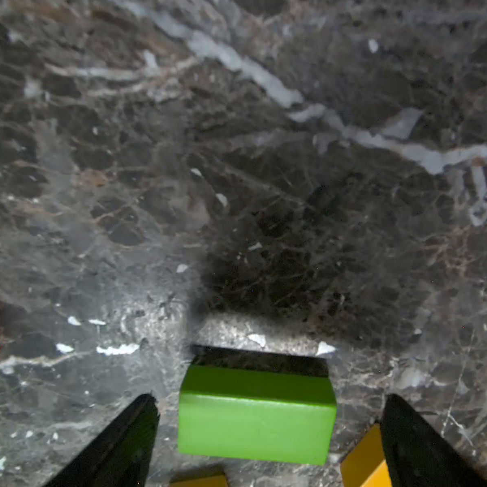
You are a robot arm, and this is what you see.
the green block size along longest axis ... 6.1 cm
